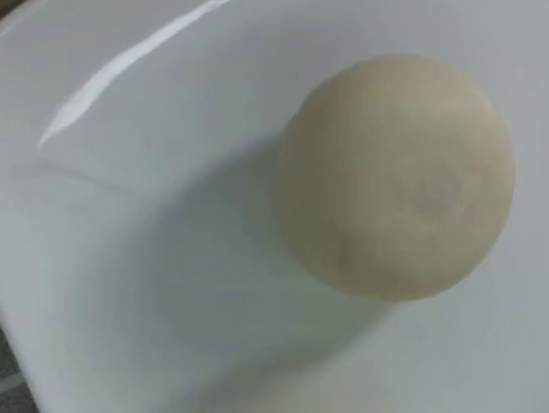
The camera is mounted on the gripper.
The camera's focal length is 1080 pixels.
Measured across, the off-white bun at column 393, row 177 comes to 5.0 cm.
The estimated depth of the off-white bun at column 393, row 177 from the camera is 21.7 cm.
